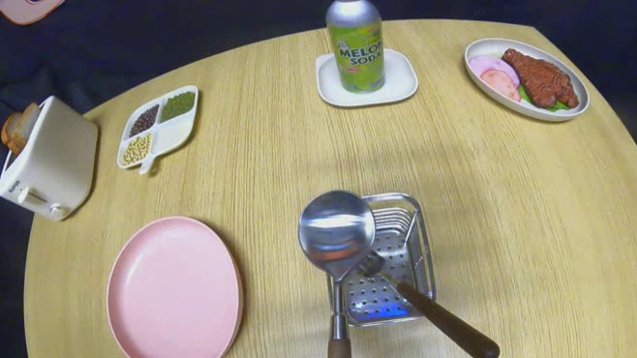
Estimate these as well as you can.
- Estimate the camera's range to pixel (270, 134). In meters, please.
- About 0.419 meters
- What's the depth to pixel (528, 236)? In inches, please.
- About 10.8 inches
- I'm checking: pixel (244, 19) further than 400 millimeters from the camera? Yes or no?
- Yes
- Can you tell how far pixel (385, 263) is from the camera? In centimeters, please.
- About 28.2 centimeters
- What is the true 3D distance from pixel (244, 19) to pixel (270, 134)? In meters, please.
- About 0.414 meters
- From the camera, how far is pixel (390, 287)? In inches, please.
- About 10.5 inches
